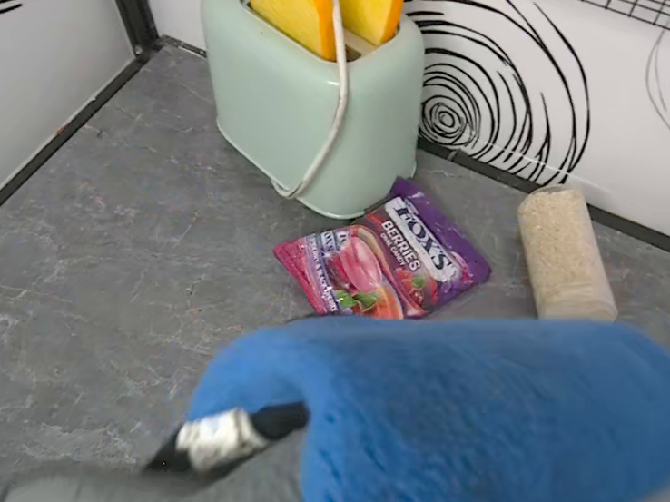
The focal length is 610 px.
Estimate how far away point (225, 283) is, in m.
0.61
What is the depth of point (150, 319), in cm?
58.9
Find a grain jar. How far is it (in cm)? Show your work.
Location: (569, 256)
Endpoints: (528, 269), (598, 248)
Size in the image = √((598 − 528)² + (269 − 248)²) = 73 px
Physical size ≈ 6.3 cm
Distance = focal length × physical size ÷ size in the image = 610 × 6.3 ÷ 73 = 52.6 cm
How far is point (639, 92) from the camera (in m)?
0.56
